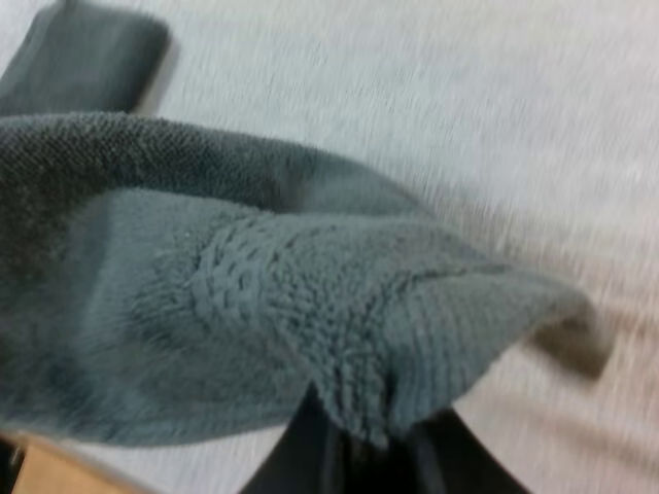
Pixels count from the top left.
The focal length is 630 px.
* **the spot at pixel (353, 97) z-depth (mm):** 437
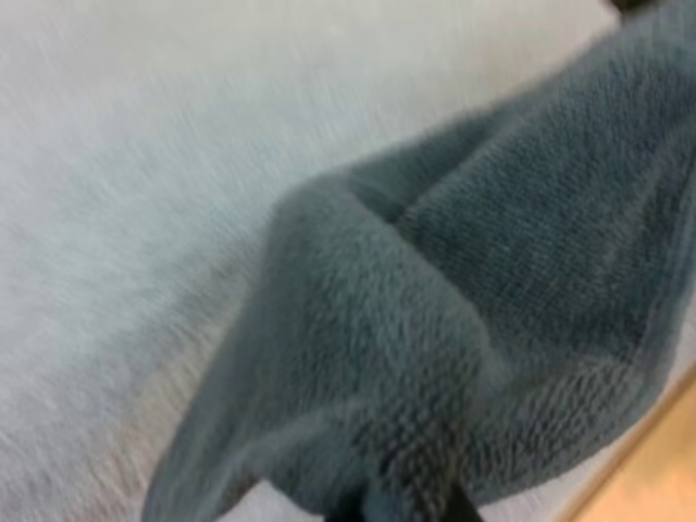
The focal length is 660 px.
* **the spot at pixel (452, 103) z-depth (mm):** 447
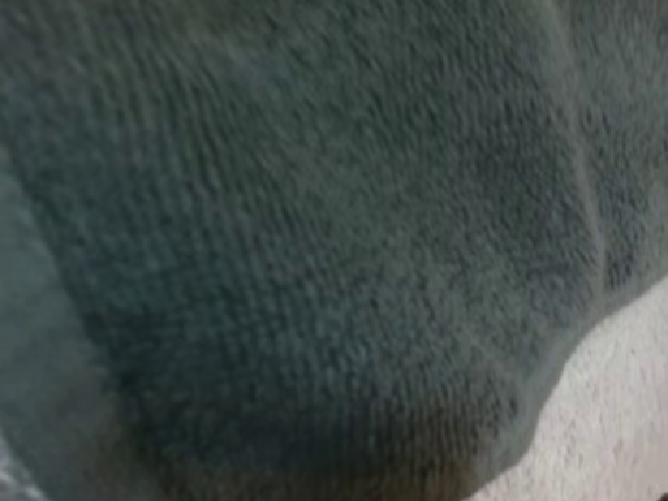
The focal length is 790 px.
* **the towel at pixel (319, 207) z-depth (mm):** 114
